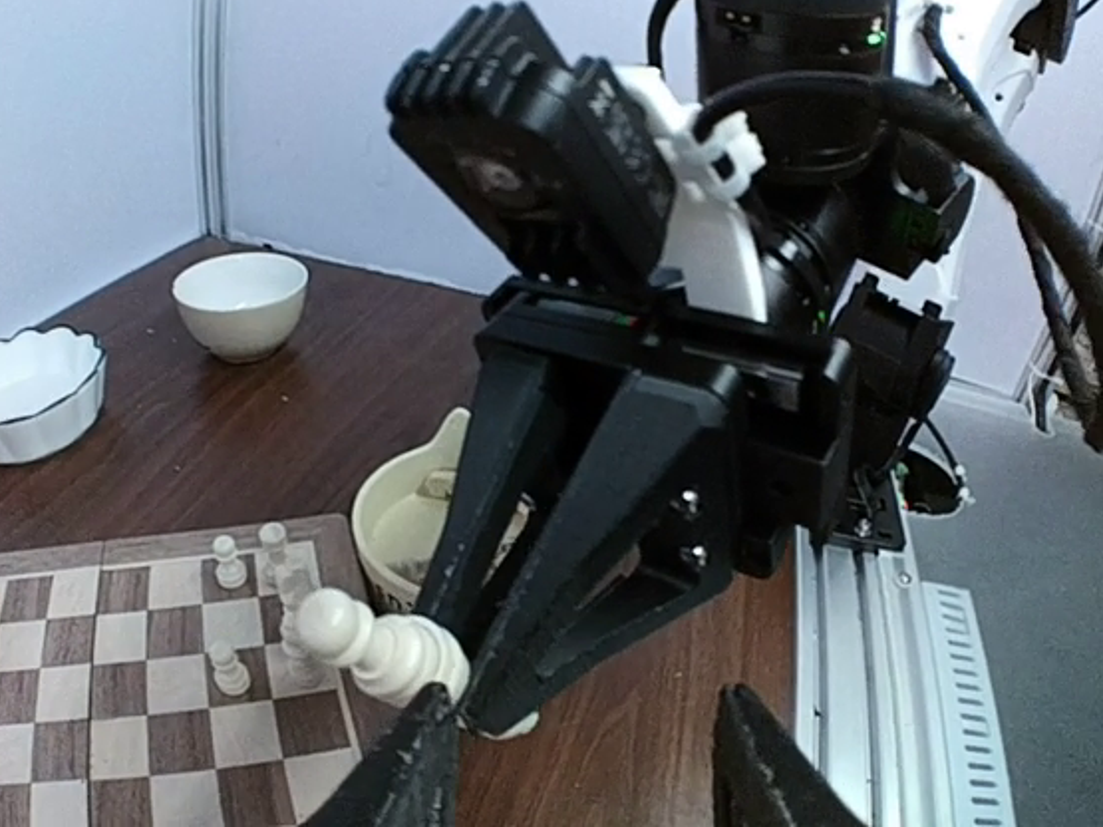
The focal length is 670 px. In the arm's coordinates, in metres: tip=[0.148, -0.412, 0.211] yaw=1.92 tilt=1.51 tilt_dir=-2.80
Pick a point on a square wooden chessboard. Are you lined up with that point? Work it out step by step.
Square wooden chessboard: at (92, 718)
Where the gripper would land if it went straight down: below the picture
Error right in the picture ≈ -0.196 m
Error up in the picture ≈ 0.056 m
Picture right, in the arm's axes = (cos(yaw), sin(yaw)) = (cos(1.92), sin(1.92)) = (-0.342, 0.940)
Picture up, in the arm's axes = (-sin(yaw), cos(yaw)) = (-0.940, -0.342)
Move = error right × picture right + error up × picture up = -0.196 × (-0.342, 0.940) + 0.056 × (-0.940, -0.342) = (0.014, -0.203) m
New position = tip + move = (0.148, -0.412) + (0.014, -0.203) = (0.162, -0.615) m
Length of the move = √(0.014² + (-0.203)²) = 0.203 m
Lined up (within 0.02 m)? 0.203 ≥ 0.02, so no
